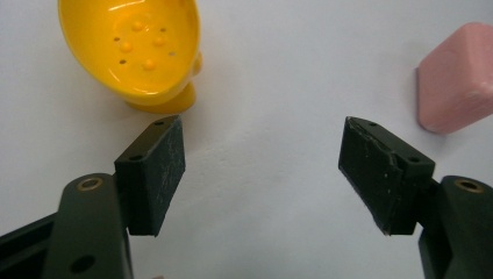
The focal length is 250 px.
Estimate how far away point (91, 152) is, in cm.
15.8
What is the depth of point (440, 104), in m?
0.187
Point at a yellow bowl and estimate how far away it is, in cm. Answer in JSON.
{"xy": [133, 37], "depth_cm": 17.2}
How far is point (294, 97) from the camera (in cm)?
20.1
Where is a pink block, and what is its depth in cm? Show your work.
Position in the image: (456, 68)
Opposite edges: (455, 31), (455, 130)
Apparent size = 130 - 31 = 99 px
Actual size ~ 8.0 cm
Depth = focal length * actual size / apparent size = 250 * 8.0 / 99 = 20.2 cm
